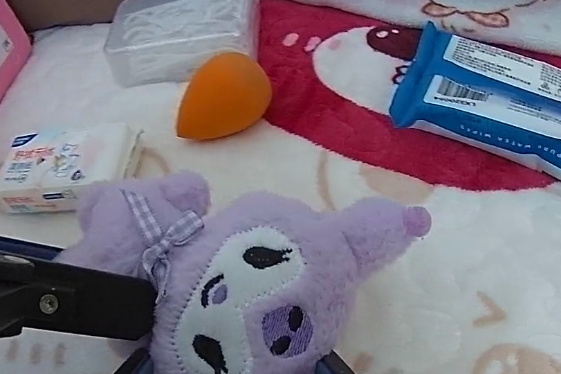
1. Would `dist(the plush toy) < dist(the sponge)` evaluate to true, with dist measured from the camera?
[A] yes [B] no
[A]
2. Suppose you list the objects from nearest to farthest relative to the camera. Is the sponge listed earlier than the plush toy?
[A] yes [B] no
[B]
